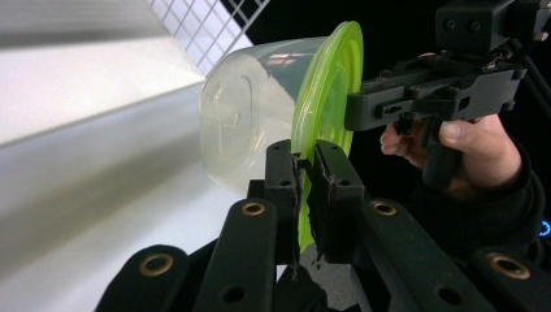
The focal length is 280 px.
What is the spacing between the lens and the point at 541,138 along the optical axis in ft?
2.965

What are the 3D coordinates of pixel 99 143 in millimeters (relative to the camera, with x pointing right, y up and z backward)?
(-165, 12, -263)

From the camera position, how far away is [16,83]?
9.00 inches

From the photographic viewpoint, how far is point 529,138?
92.3 centimetres

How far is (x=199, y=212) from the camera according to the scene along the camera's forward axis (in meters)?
0.300

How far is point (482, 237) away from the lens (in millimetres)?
266

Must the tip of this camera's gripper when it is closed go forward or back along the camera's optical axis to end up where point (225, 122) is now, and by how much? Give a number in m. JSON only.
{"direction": "forward", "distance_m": 0.053}

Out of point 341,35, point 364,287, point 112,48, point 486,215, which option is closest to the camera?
point 364,287

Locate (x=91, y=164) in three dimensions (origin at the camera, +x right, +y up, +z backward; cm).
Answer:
(-16.4, -0.7, -25.0)

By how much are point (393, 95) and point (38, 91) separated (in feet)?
0.929

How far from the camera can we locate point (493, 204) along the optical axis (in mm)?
250

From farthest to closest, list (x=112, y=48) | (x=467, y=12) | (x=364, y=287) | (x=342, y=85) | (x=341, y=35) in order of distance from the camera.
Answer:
(x=112, y=48)
(x=467, y=12)
(x=342, y=85)
(x=341, y=35)
(x=364, y=287)

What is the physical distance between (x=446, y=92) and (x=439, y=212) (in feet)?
0.487

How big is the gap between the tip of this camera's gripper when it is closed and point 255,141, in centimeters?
6.1

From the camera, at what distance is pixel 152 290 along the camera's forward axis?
0.049m

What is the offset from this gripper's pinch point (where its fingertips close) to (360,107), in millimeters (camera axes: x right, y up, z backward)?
(44, 38, -64)

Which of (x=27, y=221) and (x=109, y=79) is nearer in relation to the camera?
(x=27, y=221)

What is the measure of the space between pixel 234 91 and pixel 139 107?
0.633 ft

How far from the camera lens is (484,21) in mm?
187

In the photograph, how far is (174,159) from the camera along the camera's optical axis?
0.310 metres

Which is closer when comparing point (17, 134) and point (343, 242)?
point (343, 242)

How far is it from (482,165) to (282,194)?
0.233 m

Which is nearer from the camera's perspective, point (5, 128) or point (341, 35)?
point (341, 35)

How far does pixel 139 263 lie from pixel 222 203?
0.274m

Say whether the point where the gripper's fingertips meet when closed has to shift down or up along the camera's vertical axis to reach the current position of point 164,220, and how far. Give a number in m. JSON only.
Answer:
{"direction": "down", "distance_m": 0.054}

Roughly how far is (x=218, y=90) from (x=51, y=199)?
0.170m

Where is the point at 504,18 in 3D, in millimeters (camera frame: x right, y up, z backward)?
(151, 91, -185)
